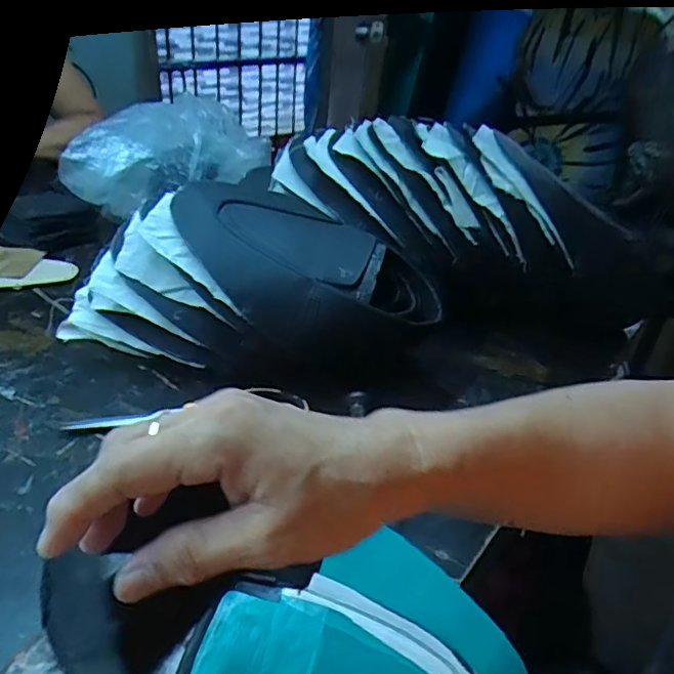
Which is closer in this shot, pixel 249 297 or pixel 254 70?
pixel 249 297

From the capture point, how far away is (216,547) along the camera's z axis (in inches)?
8.39

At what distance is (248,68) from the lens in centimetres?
261.1

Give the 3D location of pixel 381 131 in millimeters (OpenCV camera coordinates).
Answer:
(50, -231, 643)

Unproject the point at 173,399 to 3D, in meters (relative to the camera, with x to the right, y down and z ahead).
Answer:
(-0.150, 0.058, 0.524)

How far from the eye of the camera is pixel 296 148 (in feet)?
2.148

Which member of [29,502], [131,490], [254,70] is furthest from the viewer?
[254,70]

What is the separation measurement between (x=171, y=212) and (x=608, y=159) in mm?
1525

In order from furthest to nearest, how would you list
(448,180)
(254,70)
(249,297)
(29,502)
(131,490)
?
(254,70)
(448,180)
(249,297)
(29,502)
(131,490)

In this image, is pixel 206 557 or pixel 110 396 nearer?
pixel 206 557

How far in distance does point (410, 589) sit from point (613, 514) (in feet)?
0.415

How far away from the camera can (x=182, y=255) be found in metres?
0.505

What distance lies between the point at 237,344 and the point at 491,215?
0.296 meters

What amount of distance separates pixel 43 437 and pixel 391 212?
402mm

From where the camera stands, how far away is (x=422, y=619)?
0.335m

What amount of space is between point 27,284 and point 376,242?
421 millimetres

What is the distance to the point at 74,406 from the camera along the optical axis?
1.677ft

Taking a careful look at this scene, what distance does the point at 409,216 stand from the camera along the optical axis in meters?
0.619

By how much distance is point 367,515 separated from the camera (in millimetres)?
228

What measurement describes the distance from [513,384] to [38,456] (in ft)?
1.449

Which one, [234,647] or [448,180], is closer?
[234,647]

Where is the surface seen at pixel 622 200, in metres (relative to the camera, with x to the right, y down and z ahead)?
(0.793, -0.380, 1.591)

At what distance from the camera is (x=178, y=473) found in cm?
21.1
